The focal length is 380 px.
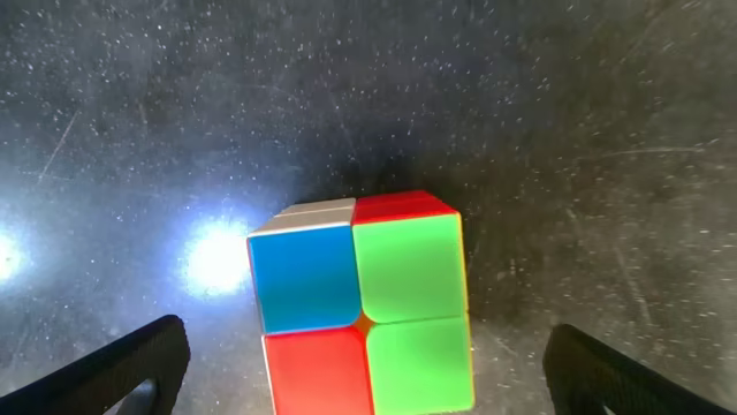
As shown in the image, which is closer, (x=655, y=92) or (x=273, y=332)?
(x=273, y=332)

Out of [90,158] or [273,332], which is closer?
[273,332]

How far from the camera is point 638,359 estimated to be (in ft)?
0.447

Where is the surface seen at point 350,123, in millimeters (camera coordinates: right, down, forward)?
(-5, -30, 129)

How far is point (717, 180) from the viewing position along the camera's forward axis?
0.418ft

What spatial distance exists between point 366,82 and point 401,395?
95mm

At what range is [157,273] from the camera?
138 mm

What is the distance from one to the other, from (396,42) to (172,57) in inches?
3.02

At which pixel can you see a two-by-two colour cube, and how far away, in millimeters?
(359, 310), 87 millimeters

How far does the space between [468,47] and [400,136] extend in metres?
0.036

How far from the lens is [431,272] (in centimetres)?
8.5

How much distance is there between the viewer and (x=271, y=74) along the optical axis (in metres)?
0.128

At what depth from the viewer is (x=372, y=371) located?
89 mm

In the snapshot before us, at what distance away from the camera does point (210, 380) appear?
5.60 inches

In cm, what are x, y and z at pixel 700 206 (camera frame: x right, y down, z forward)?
(11.5, -0.1, 12.9)

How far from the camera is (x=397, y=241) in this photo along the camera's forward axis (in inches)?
3.31

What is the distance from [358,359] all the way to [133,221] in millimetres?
100
